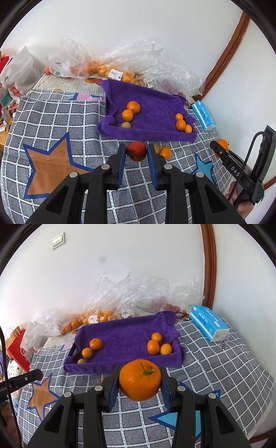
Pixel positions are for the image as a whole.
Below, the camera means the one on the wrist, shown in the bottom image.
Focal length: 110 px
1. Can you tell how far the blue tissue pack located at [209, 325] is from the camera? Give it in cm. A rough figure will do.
29 cm
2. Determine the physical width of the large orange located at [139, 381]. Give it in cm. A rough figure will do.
4 cm
